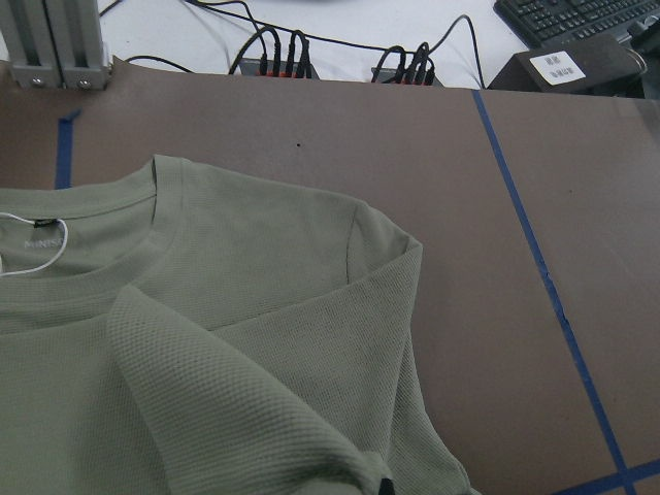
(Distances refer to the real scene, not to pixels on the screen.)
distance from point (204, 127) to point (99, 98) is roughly 3.3 inches
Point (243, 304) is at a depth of 13.8 inches.
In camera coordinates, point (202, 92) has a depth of 16.6 inches.
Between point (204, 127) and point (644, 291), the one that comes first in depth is point (204, 127).
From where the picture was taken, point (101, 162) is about 14.4 inches away.
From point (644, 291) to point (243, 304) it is 15.4 inches.
